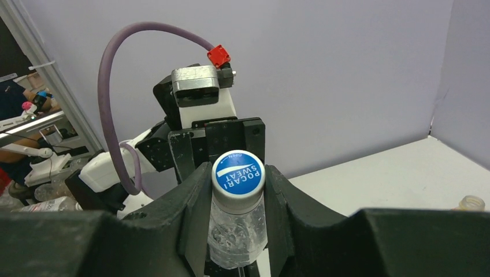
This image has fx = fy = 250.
Prompt: Where does the bluish label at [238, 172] lie, in centimeters, relative to the point between the gripper's closed fingertips? Use camera axes x right, y down, z forward.
Response: 0.1, 0.0, -1.6

Prompt: where's the bottle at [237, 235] relative to the fingertips? xyz in centimeters, axes x right, y down, z forward
Response: -0.1, 4.3, 0.8

